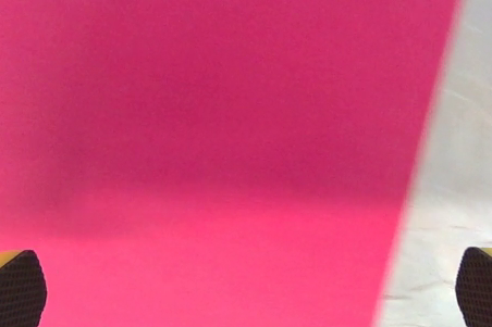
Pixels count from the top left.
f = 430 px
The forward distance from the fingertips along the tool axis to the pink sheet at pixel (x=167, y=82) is 0.038 m.
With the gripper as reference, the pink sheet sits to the left.
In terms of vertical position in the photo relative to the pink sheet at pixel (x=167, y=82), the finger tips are further down.
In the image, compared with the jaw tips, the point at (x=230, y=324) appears lower.
